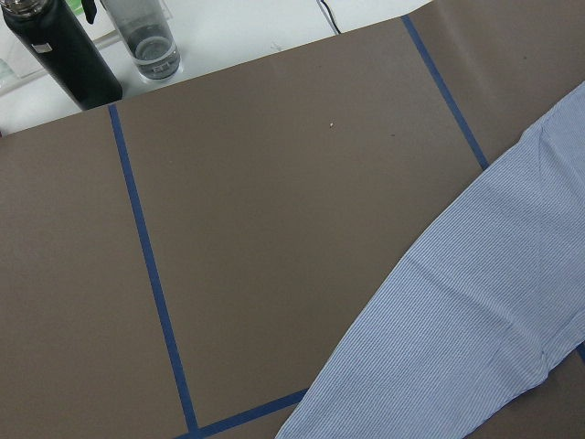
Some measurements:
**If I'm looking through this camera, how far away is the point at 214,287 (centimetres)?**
46.5 centimetres.

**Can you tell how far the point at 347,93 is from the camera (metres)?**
Close to 0.537 metres.

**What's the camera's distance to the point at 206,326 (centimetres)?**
Maybe 45.3 centimetres.

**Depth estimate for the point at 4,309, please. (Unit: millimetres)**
That's 461 millimetres.

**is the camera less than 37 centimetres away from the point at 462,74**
No

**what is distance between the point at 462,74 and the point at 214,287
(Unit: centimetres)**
My estimate is 40.6 centimetres.

